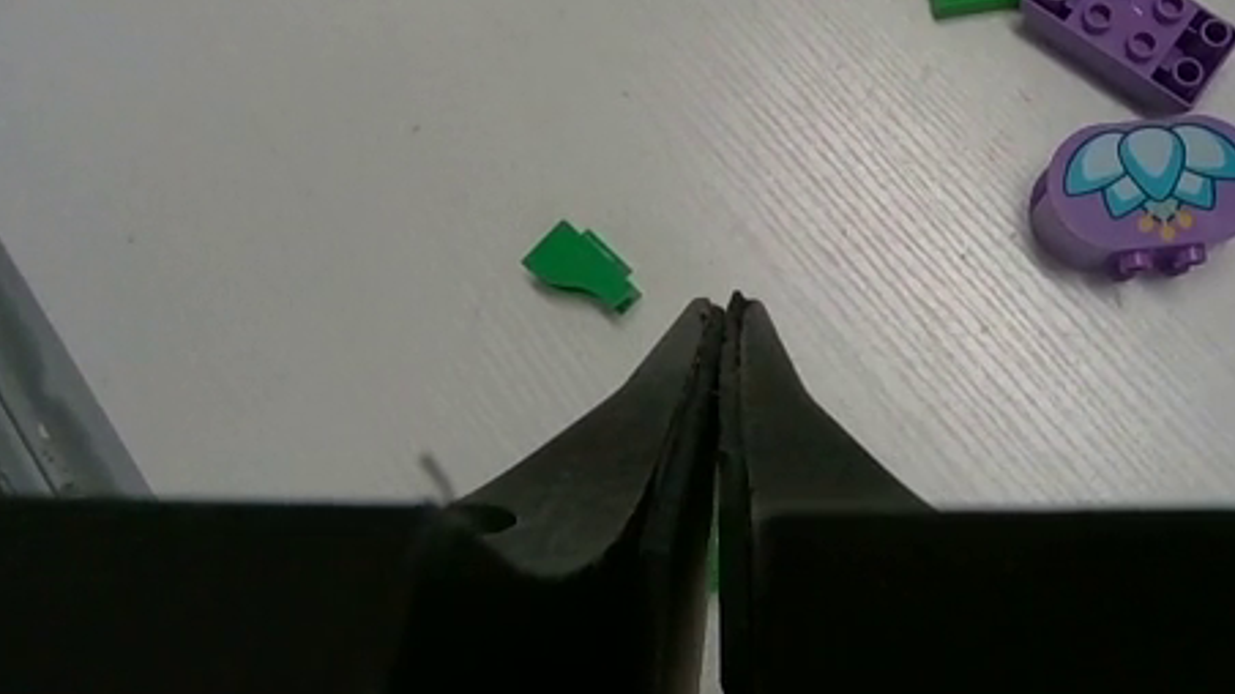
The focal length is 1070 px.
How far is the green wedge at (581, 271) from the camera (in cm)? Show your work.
True size ≈ 3.3 cm
Edges: (545, 235), (621, 311)
Apparent size = sqrt((621 - 545)^2 + (311 - 235)^2) = 107 px
Depth = focal length * true size / apparent size = 1070 * 3.3 / 107 = 33.0 cm
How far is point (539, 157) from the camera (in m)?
0.36
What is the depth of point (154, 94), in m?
0.37
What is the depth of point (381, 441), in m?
0.34
